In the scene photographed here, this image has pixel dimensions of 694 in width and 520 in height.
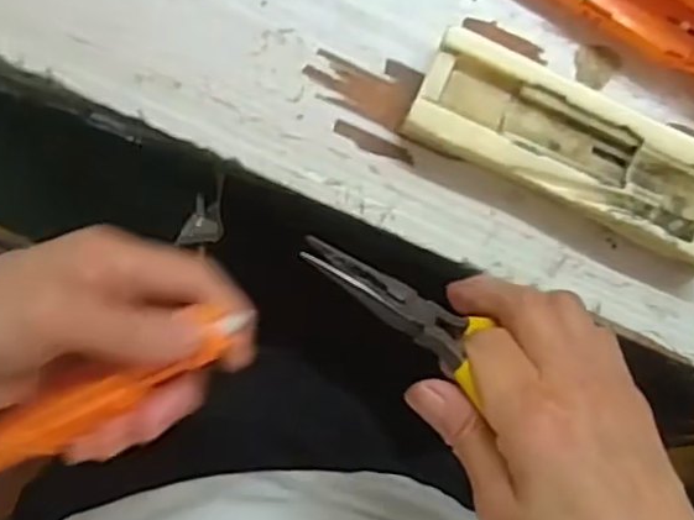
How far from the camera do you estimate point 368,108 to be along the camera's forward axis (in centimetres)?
33.8

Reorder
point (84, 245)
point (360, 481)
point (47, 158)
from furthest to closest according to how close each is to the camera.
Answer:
point (47, 158) → point (360, 481) → point (84, 245)

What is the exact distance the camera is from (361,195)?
0.33 m

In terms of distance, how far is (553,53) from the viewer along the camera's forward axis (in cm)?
33.9

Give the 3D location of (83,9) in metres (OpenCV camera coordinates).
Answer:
(-0.101, -0.098, 0.343)

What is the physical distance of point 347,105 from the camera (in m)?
0.34

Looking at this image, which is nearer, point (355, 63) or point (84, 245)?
point (84, 245)

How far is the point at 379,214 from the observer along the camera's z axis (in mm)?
334

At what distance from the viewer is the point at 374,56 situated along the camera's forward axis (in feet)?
1.11

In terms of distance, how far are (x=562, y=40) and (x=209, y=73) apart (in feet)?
0.48

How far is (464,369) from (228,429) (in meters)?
0.60

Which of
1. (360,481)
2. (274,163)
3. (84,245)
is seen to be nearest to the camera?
(84,245)

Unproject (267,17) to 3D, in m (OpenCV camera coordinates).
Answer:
(-0.030, -0.097, 0.340)

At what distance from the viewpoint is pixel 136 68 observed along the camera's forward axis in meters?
0.34

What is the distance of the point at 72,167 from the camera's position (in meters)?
0.84

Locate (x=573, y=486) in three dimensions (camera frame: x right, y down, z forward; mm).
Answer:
(73, 72, 249)

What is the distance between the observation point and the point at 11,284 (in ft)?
0.96

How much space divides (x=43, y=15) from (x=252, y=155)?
96mm

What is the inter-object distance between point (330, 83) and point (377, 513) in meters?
0.20

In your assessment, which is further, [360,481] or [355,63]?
[360,481]

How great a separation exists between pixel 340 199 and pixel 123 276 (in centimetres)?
8.8
